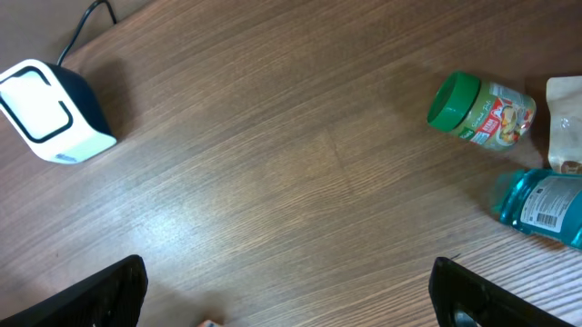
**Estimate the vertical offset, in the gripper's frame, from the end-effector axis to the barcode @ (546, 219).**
The gripper should go 9.7 cm down.

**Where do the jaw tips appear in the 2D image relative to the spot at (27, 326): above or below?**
In the 2D image, the jaw tips are above the spot at (27, 326).

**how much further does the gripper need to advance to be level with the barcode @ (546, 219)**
16.6 cm more.

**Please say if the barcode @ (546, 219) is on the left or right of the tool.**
Right!

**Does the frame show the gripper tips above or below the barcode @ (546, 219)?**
In the frame, the gripper tips are below the barcode @ (546, 219).

